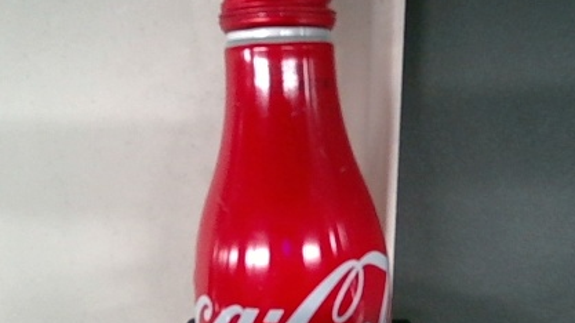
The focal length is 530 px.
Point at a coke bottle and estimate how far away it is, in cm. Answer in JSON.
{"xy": [294, 280], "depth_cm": 11.4}
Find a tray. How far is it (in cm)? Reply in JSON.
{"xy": [51, 87], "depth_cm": 17.5}
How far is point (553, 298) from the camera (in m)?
0.182
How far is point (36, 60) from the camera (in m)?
0.173
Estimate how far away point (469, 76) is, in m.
0.171
